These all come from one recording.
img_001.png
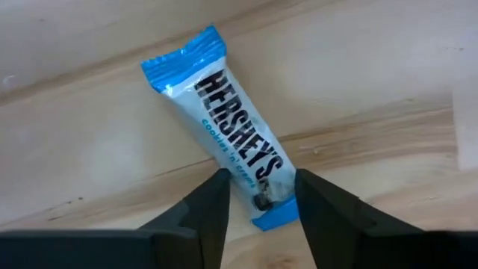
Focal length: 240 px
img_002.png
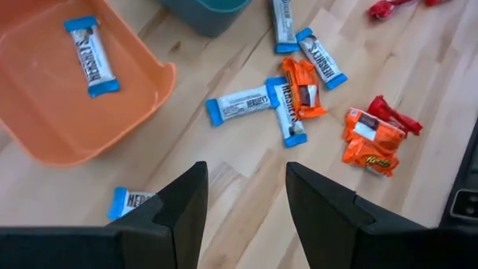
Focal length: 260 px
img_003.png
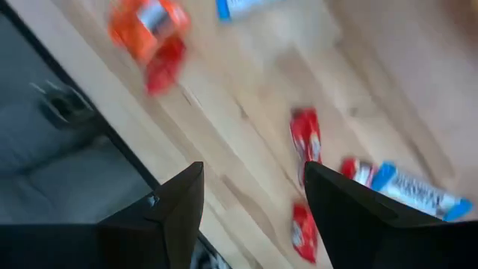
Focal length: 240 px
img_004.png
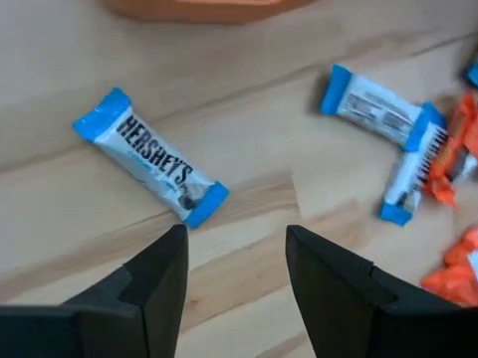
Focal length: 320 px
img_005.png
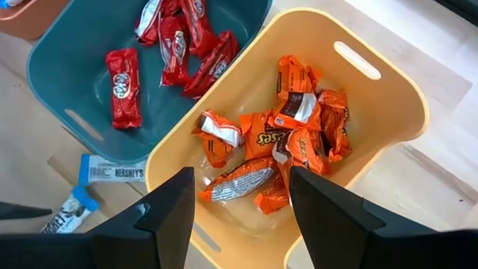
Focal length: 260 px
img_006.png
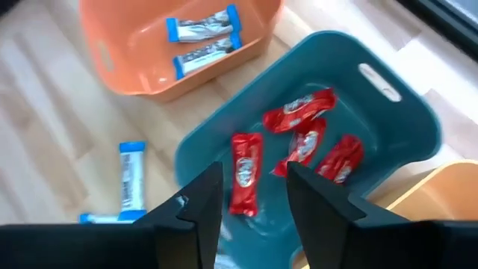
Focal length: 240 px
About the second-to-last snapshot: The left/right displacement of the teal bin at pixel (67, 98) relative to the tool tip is 16.4 centimeters left.
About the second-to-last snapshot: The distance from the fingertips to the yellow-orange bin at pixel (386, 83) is 16.7 centimeters.
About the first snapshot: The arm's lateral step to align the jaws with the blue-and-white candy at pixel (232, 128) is 1.3 centimeters left.
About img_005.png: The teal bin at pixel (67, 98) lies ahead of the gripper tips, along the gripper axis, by 15.1 centimeters.
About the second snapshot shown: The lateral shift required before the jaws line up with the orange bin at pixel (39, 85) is 21.8 centimeters left.
